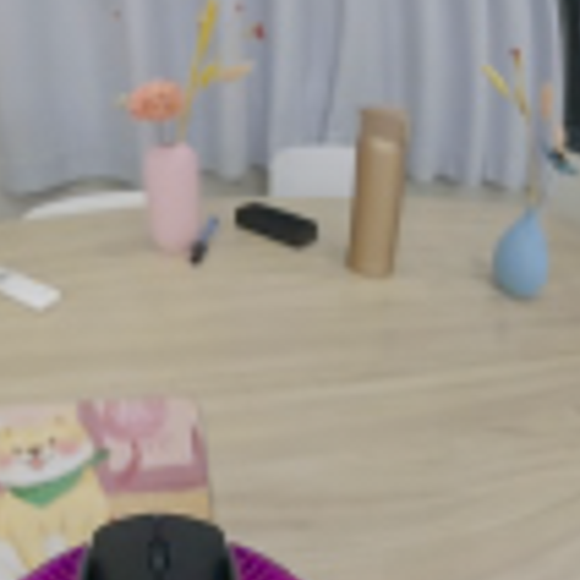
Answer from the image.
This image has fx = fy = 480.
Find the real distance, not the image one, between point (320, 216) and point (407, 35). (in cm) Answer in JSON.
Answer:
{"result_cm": 76.3}
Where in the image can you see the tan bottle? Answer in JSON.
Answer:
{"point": [380, 194]}
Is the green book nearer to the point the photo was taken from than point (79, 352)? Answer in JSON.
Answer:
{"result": null}
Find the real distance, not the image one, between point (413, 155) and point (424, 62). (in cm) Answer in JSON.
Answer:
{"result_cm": 28.5}
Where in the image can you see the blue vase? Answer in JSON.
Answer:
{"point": [522, 254]}
